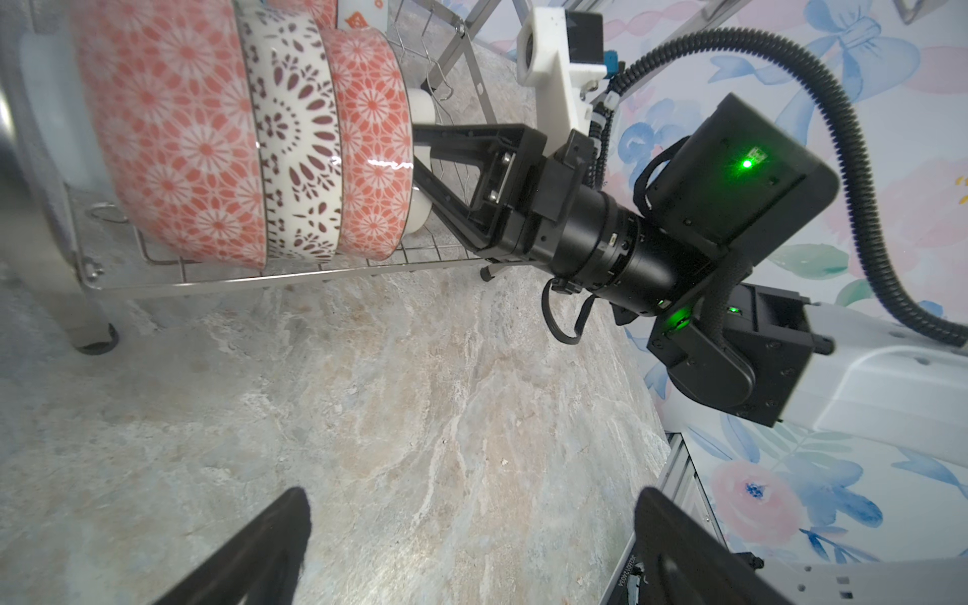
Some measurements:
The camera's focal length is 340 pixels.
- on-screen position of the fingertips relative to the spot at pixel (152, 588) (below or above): above
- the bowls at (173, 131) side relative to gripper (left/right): left
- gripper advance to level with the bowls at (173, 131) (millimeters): 62
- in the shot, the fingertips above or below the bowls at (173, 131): below
